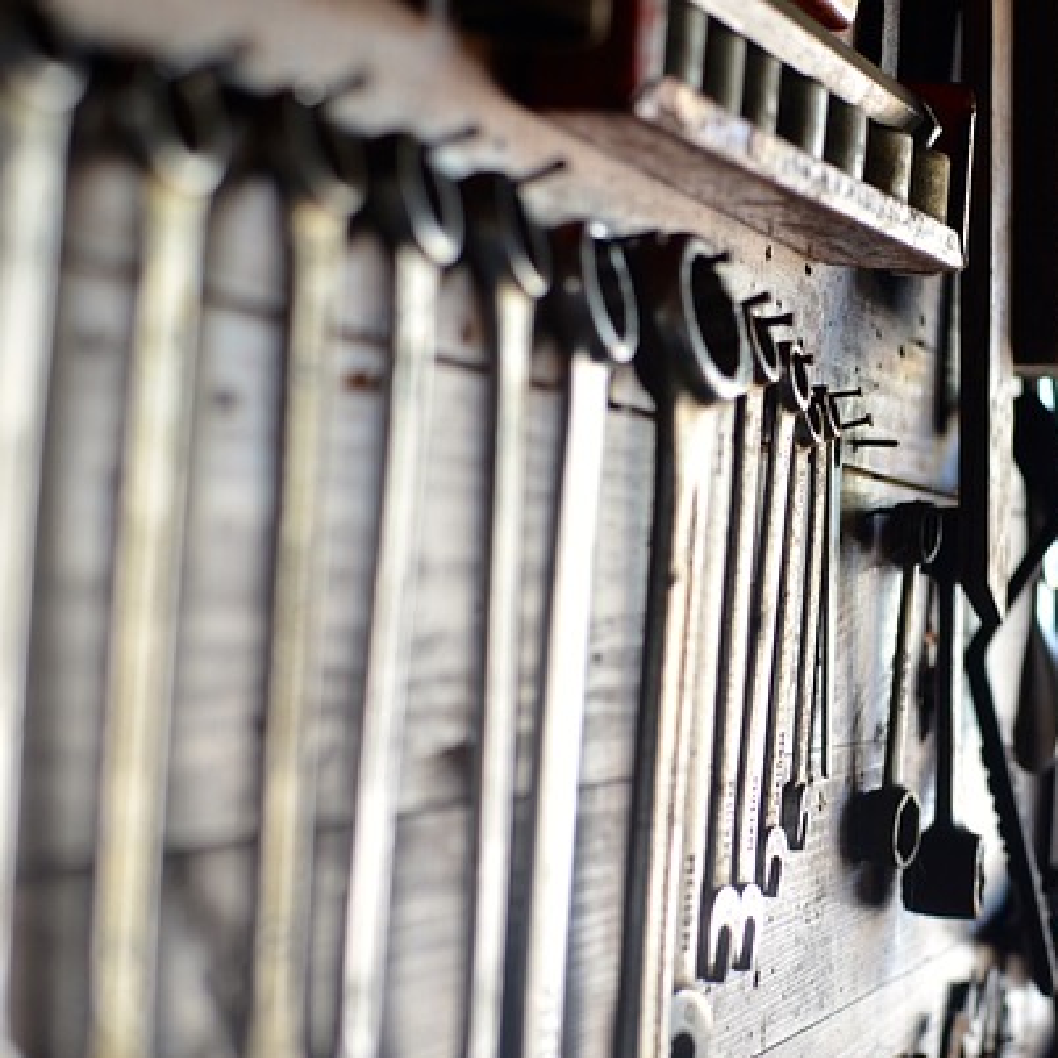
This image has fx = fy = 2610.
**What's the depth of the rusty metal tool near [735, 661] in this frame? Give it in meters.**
Roughly 0.781 m

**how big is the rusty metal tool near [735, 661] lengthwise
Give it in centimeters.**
Roughly 20.4 cm

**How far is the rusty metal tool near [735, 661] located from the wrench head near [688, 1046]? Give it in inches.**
Roughly 4.5 in

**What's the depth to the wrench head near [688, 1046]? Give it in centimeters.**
Roughly 76.8 cm

